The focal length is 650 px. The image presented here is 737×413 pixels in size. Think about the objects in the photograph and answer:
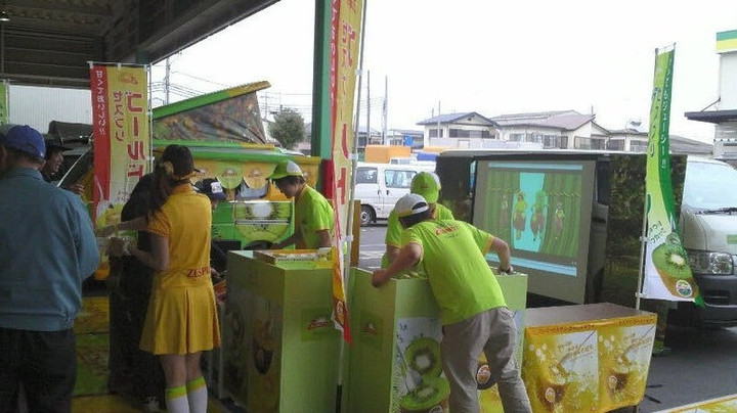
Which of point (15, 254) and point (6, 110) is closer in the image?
point (15, 254)

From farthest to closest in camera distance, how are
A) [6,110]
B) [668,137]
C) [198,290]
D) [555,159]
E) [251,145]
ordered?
[6,110] → [251,145] → [555,159] → [668,137] → [198,290]

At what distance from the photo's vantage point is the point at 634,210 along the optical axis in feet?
20.5

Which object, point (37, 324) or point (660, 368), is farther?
point (660, 368)

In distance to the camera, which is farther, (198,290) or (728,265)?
(728,265)

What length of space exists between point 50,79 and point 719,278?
20.3 meters

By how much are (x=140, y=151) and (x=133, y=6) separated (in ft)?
31.4

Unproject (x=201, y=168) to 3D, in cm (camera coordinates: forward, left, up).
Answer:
(785, 202, 46)

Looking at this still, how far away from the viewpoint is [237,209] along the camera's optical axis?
8.59 metres

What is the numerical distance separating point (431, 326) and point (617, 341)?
1.62 m

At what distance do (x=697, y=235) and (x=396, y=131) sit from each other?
5743 centimetres

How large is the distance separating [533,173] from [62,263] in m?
5.91

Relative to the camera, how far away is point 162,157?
3.56 meters

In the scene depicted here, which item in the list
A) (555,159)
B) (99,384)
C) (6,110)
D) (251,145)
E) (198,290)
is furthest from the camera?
(6,110)

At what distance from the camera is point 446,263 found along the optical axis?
357 centimetres

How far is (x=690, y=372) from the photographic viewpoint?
6148 mm

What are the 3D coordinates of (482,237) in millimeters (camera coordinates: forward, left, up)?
(4172, -730, -200)

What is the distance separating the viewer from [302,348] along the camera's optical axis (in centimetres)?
386

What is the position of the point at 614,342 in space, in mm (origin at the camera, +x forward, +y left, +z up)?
(4527, -1709, -949)

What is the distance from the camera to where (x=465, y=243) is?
12.1 feet

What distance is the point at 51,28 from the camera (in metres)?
17.9

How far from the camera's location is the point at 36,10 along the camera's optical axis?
51.5 ft

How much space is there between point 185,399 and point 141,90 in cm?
471
